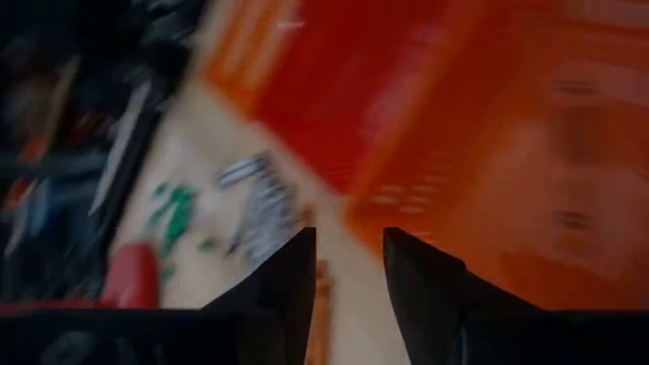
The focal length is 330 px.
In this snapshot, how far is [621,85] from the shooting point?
13.9cm

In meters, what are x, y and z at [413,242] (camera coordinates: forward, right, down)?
(0.091, 0.024, 0.016)

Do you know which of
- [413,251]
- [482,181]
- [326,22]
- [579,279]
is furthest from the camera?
[326,22]

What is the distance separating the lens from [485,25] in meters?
0.145

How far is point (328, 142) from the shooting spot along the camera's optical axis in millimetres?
241

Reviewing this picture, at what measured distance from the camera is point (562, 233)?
0.470 ft

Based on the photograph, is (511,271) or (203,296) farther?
(203,296)

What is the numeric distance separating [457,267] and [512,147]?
0.116m

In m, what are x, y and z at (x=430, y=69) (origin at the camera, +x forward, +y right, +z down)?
(0.145, 0.046, -0.052)

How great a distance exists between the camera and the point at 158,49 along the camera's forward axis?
47.5cm

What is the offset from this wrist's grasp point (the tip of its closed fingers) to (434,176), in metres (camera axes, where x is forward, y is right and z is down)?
(0.066, 0.048, -0.024)

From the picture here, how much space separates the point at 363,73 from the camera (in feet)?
0.804

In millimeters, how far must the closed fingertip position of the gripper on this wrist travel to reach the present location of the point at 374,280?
111

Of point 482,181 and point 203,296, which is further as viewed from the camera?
point 203,296

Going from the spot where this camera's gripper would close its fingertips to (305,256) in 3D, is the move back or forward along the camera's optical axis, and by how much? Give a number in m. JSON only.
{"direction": "back", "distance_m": 0.029}

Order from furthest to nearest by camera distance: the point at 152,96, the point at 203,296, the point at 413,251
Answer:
the point at 152,96 → the point at 203,296 → the point at 413,251

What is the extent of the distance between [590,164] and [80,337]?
17.7cm

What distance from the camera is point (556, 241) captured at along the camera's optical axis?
0.144 m

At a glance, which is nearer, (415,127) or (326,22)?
(415,127)

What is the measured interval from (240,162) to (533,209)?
10.07 inches

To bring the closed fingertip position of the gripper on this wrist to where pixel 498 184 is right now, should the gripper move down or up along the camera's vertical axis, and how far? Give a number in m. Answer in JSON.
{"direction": "up", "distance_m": 0.020}

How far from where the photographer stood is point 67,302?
1.393ft

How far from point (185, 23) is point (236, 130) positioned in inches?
9.23

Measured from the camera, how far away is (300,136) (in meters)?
0.231

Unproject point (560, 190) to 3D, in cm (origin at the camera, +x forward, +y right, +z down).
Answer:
(14.7, 10.6, 0.2)

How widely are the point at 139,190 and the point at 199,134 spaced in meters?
0.200
